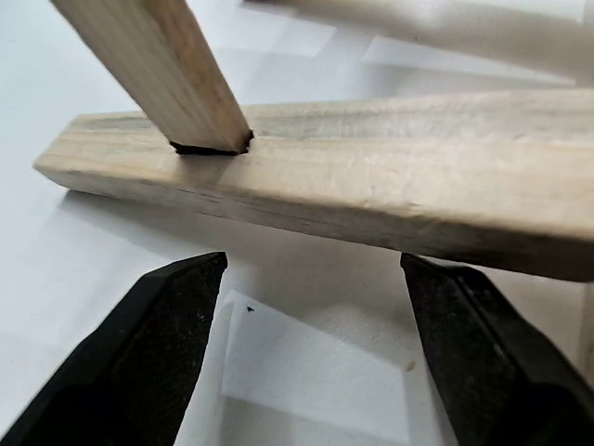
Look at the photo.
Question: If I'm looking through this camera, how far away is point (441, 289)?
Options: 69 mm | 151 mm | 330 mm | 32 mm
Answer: 69 mm

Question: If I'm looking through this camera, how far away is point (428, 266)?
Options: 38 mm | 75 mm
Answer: 75 mm

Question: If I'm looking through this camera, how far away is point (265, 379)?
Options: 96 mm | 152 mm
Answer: 96 mm

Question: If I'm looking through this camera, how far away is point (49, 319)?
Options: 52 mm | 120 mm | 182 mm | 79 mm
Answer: 120 mm

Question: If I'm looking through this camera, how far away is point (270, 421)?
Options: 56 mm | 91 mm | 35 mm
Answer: 91 mm

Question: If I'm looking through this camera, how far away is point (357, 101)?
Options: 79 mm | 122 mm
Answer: 79 mm

